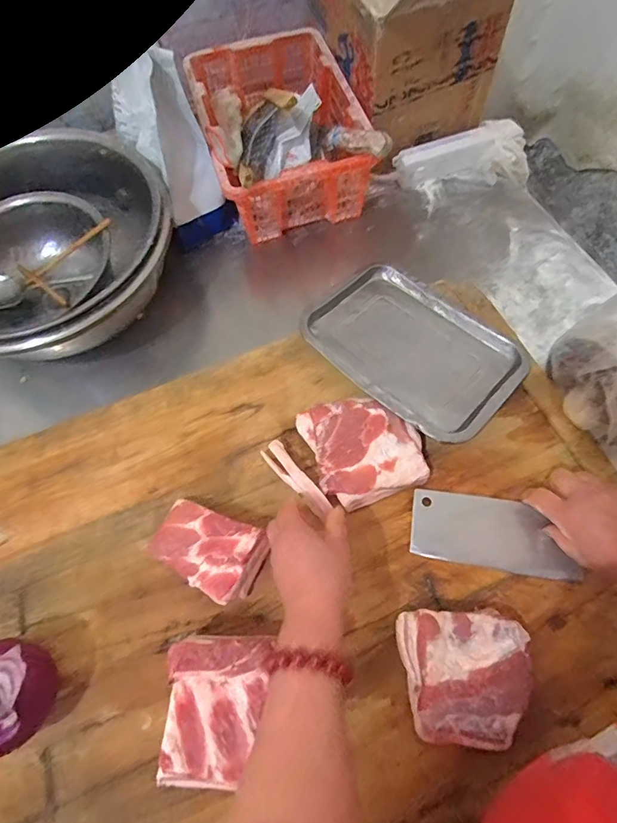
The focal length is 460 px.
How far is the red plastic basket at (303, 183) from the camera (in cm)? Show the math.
Edge pixels: (261, 37), (312, 224)
Real span ≈ 33.7 cm
Span in pixels = sqrt((312 - 261)^2 + (224 - 37)^2) = 194 px
Depth = focal length * real span / span in pixels = 460 * 33.7 / 194 = 79.9 cm
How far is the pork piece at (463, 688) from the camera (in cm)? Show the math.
Edge pixels: (481, 610), (481, 750)
Real span ≈ 13.1 cm
Span in pixels = 750 - 610 = 140 px
Depth = focal length * real span / span in pixels = 460 * 13.1 / 140 = 43.0 cm
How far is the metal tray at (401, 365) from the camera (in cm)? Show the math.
Edge pixels: (331, 293), (499, 409)
Real span ≈ 25.9 cm
Span in pixels = sqrt((499 - 331)^2 + (409 - 293)^2) = 204 px
Depth = focal length * real span / span in pixels = 460 * 25.9 / 204 = 58.4 cm
